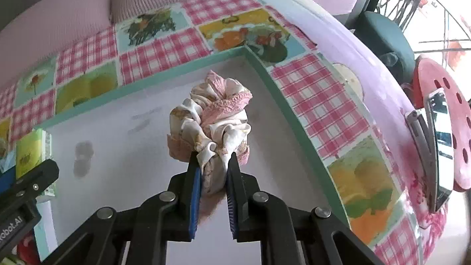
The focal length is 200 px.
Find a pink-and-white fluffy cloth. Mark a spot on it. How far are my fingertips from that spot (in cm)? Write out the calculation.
Where the fingertips would meet: at (212, 160), depth: about 12.9 cm
Pink-and-white fluffy cloth: at (209, 124), depth: about 12.4 cm
Forward = object depth - fingertip depth = 12.4 - 12.9 = -0.5 cm
Right of the fingertips: about -0.2 cm
Down from the fingertips: about -2.5 cm
Straight-line distance = sqrt(forward^2 + right^2 + down^2) = sqrt((-0.5)^2 + (-0.2)^2 + (-2.5)^2) = 2.6 cm
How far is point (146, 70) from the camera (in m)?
0.256
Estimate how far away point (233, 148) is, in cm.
11.2
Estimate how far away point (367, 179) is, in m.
0.155
